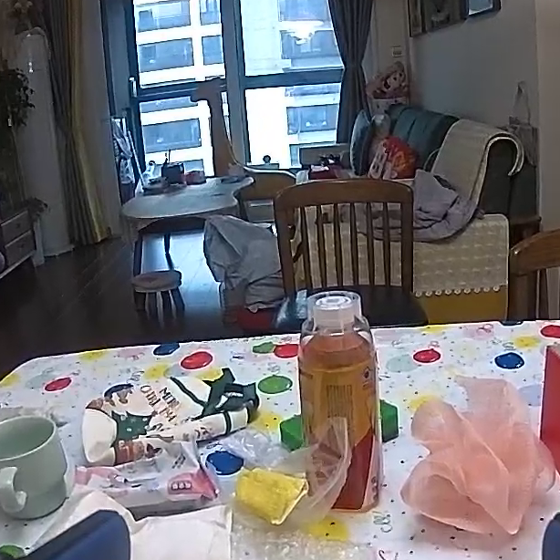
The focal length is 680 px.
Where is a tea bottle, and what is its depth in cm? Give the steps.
Position in the image: (339, 403)
Endpoints: (301, 404), (379, 400)
Size in pixels = sqrt((379 - 301)^2 + (404 - 400)^2) = 78 px
Real size: about 6.5 cm
Distance = focal length * real size / size in pixels = 680 * 6.5 / 78 = 56.7 cm
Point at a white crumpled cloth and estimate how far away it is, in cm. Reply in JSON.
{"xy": [181, 542], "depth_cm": 54.2}
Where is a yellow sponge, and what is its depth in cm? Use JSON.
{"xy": [268, 492], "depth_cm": 56.1}
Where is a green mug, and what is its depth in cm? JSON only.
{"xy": [24, 468], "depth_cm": 56.5}
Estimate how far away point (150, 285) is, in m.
3.447
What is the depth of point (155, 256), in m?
4.102
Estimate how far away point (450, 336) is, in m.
0.954
